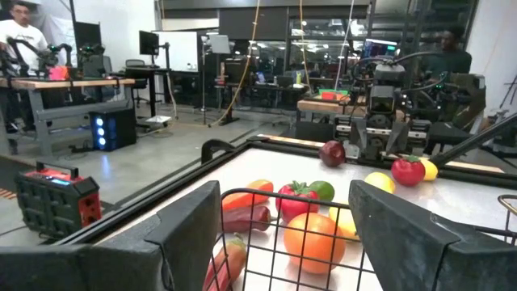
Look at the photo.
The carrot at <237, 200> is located 35.8 centimetres from the end effector's fingertips.
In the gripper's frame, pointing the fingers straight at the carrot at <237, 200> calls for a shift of 5.2 centimetres left and 18.7 centimetres down.
